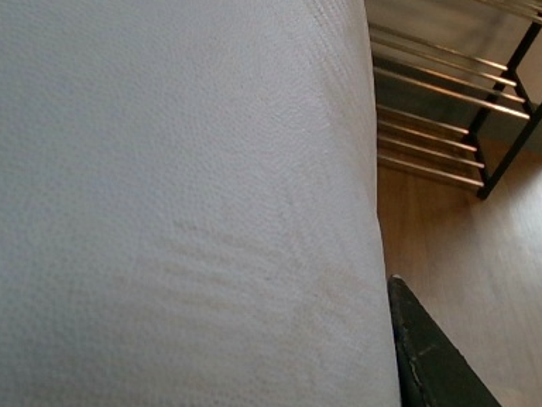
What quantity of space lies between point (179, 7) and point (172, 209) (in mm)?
26

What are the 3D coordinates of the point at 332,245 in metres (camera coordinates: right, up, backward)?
(0.008, -0.005, -0.070)

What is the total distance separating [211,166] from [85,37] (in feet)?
0.066

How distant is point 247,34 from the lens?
0.071m

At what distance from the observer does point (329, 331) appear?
0.069 m

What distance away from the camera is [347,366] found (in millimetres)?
70

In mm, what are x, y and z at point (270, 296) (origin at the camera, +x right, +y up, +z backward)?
(0, -10, -64)

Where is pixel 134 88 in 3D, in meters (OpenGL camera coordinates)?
(-0.015, 0.013, -0.063)

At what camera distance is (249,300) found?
2.48 inches

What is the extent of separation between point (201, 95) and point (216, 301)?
0.076ft

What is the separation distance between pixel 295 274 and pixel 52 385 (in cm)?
2.9

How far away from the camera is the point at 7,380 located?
6.6 cm

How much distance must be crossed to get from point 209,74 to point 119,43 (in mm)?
11

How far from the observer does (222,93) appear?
0.217 feet

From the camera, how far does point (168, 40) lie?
66 millimetres

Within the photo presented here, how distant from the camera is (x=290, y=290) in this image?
0.217 feet

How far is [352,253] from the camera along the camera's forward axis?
0.239 ft
